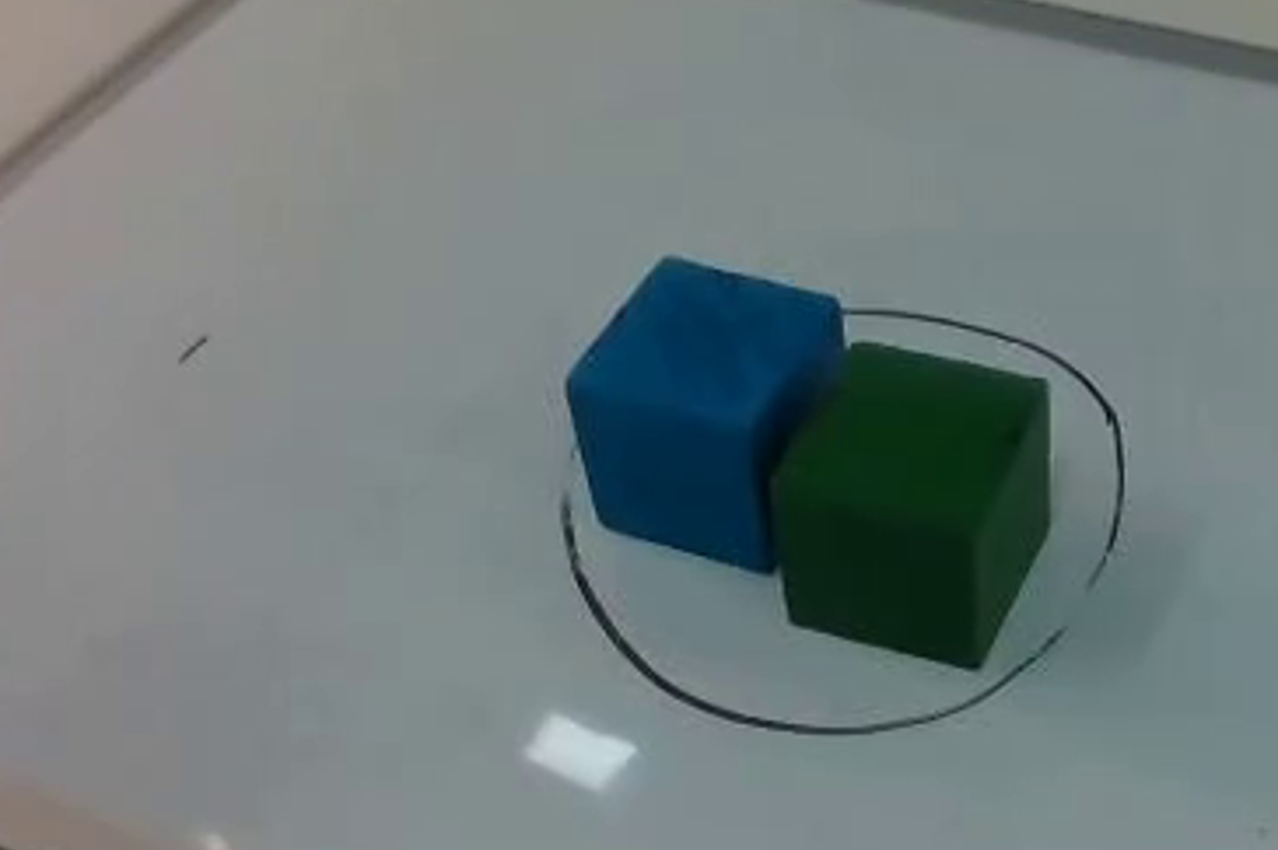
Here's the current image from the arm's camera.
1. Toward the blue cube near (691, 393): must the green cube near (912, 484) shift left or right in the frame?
left
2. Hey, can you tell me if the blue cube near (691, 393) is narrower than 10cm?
yep
